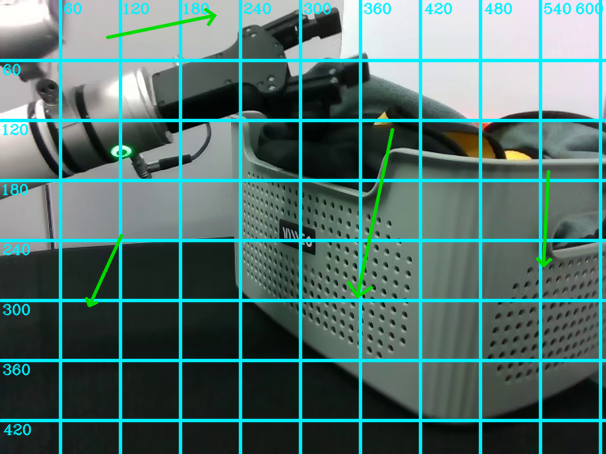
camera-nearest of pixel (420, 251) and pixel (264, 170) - Pixel (420, 251).
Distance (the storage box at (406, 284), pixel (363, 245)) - 5 centimetres.
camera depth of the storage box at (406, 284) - 40 centimetres.
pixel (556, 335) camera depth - 44 centimetres.
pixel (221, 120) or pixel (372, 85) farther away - Pixel (221, 120).
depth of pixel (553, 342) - 44 centimetres.
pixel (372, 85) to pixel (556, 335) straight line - 24 centimetres.
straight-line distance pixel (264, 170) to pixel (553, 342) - 28 centimetres.
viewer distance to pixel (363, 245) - 43 centimetres.
